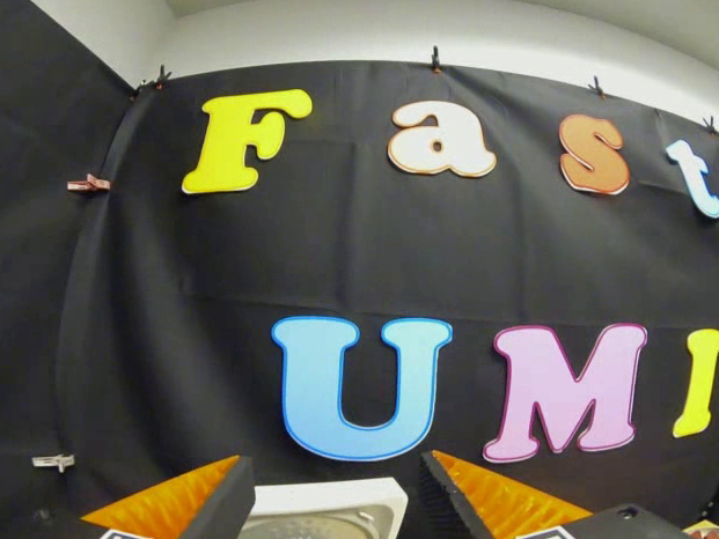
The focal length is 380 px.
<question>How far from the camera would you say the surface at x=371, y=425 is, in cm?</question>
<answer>roughly 61.7 centimeters</answer>
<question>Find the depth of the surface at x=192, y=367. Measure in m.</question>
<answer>roughly 0.652 meters</answer>
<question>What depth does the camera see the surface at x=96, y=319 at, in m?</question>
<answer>roughly 0.670 meters</answer>
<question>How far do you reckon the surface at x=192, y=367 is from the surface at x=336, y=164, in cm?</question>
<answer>roughly 56.9 centimeters</answer>
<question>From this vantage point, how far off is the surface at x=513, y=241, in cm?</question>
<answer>roughly 70.0 centimeters</answer>
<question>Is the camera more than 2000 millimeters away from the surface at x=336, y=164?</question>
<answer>no</answer>
